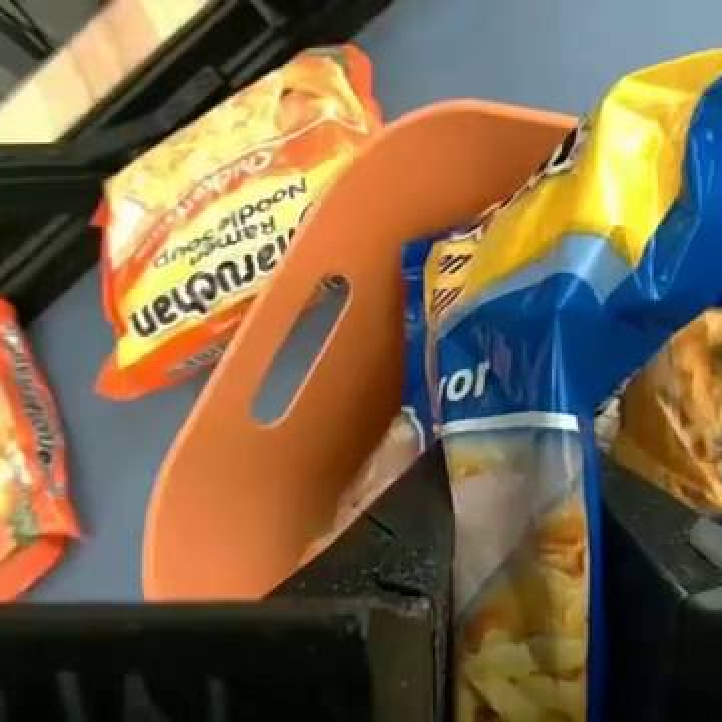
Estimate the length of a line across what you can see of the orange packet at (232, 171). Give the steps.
Physical size: about 14.1 cm
Edge pixels: (116, 336), (319, 49)
Size in pixels = sqrt((319 - 116)^2 + (336 - 49)^2) = 352 px
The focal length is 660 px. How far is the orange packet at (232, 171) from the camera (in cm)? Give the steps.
Depth = focal length * physical size / size in pixels = 660 * 14.1 / 352 = 26.4 cm
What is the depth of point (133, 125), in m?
0.298
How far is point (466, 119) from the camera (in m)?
0.162
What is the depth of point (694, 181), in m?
0.079
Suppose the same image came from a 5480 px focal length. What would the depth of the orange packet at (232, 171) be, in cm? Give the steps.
Depth = focal length * physical size / size in pixels = 5480 * 14.1 / 352 = 219.5 cm
